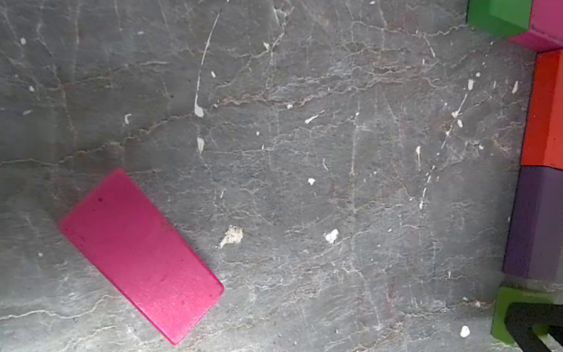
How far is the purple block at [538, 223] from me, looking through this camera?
25.4 cm

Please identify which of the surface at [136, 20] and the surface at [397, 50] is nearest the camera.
The surface at [136, 20]

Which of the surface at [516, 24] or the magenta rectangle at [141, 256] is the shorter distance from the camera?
The magenta rectangle at [141, 256]

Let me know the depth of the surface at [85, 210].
13.6 cm

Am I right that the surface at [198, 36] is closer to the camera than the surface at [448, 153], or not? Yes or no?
Yes

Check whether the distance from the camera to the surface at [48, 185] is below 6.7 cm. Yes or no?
No

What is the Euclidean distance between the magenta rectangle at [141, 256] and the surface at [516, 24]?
21.3 cm

